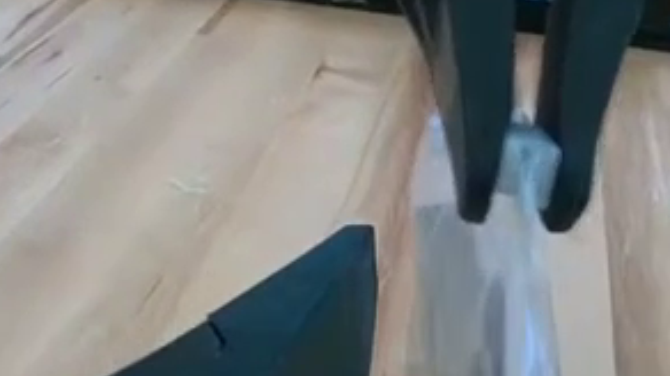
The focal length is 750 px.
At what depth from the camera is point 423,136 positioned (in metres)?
0.417

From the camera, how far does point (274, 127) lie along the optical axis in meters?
0.427

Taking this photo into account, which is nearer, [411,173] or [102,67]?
[411,173]

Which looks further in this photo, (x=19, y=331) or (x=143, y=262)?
(x=143, y=262)

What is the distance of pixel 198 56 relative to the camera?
1.617ft

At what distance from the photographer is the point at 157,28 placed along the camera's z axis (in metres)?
0.522

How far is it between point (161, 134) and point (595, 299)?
243 mm

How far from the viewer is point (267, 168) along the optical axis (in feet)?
1.297

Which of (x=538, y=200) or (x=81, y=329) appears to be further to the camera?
(x=81, y=329)

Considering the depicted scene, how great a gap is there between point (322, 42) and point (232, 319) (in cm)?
44.5

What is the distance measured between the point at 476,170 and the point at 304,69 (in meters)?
0.381

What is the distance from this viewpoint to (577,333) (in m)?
0.301

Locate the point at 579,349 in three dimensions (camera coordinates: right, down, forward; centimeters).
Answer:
(9.9, 6.6, 29.4)

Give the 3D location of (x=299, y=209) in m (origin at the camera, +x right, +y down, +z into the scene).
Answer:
(-0.015, 0.010, 0.370)

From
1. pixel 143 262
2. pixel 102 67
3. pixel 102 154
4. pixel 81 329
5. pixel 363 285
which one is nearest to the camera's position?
pixel 363 285

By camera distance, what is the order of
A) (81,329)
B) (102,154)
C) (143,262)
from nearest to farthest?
(81,329)
(143,262)
(102,154)

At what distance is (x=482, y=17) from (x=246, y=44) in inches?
16.07

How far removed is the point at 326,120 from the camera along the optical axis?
431 mm

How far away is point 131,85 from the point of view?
461 millimetres

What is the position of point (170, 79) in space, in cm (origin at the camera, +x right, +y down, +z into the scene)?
(-9.6, -6.6, 46.9)

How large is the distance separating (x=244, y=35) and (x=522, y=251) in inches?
16.77

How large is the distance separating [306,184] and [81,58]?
191 mm

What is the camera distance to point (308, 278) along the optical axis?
8.8 cm
